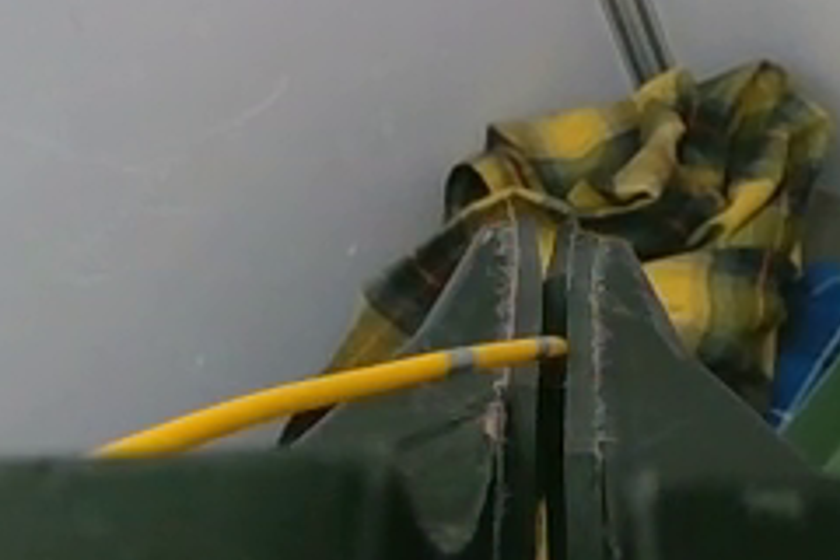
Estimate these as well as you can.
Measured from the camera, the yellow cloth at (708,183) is 958 millimeters away.
